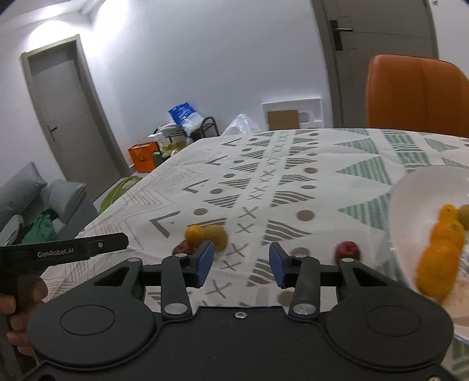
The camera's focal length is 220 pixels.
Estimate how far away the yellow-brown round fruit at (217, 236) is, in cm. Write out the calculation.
True size ≈ 2.9 cm
Edges: (206, 225), (226, 246)
Size in pixels = √((226 - 206)² + (246 - 225)²) = 29 px
Depth = focal length × true size / size in pixels = 220 × 2.9 / 29 = 22.0 cm
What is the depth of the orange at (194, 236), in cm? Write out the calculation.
True size ≈ 2.4 cm
Edges: (194, 225), (194, 248)
Size in pixels = 248 - 225 = 23 px
Depth = focal length × true size / size in pixels = 220 × 2.4 / 23 = 23.0 cm
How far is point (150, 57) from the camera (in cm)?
169.2
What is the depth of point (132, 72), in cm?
186.6
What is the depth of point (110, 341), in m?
0.037
